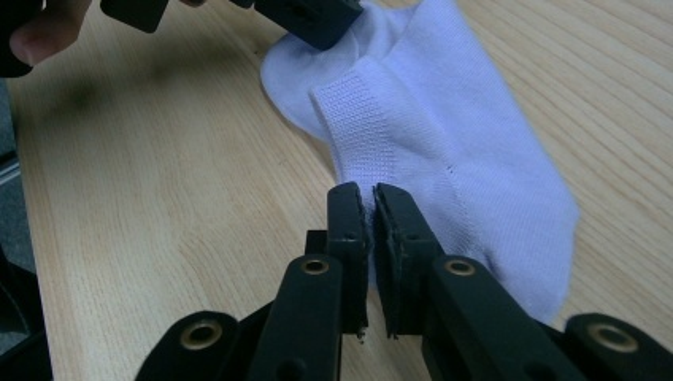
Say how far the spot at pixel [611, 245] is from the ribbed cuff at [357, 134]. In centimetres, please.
8.3 cm
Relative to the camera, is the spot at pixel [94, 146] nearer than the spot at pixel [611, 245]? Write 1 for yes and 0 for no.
0
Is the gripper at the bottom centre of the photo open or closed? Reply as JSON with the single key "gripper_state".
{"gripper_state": "closed"}
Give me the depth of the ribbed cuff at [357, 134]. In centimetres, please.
9.7 cm
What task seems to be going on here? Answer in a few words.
Handling or folding socks
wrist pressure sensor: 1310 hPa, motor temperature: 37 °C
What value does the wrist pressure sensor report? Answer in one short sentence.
The wrist pressure sensor reports 1310 hPa.
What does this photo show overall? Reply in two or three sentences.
Pale lavender sock fabric with a ribbed cuff lies on a light wood-grain tabletop. Black gripper fingers with brass-coloured rings at their joints reach in from the bottom, and more black gripper parts and a bit of a person's hand appear at the top left. Part of a dark floor is visible along the left edge.
